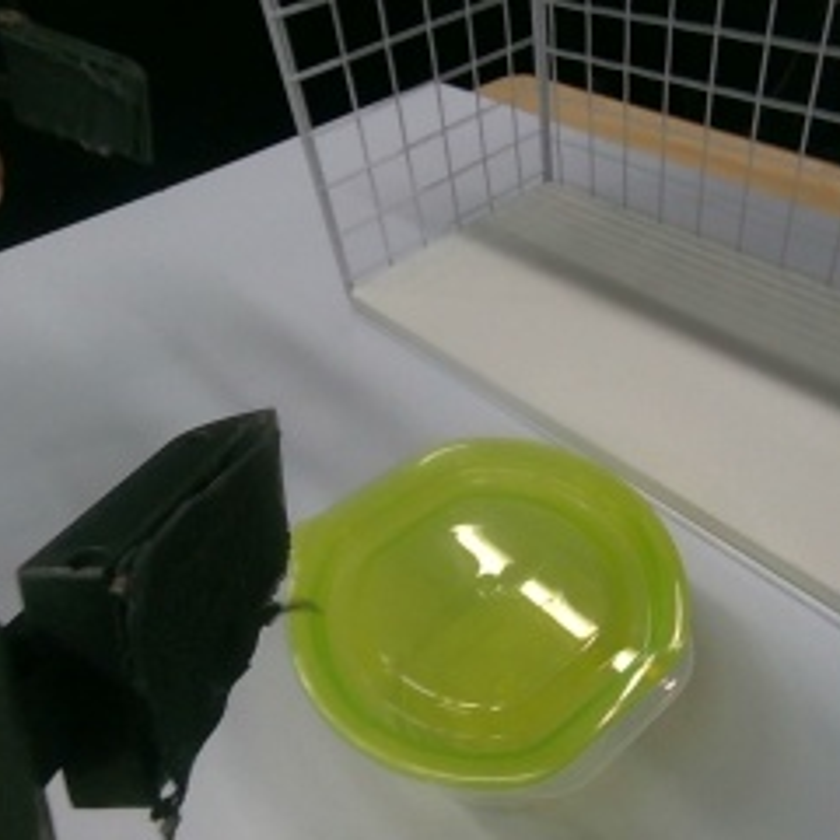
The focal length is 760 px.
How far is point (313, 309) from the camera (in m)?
0.41
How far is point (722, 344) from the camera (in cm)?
34.0
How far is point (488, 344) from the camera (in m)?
0.36
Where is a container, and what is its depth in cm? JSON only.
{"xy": [491, 614], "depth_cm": 21.3}
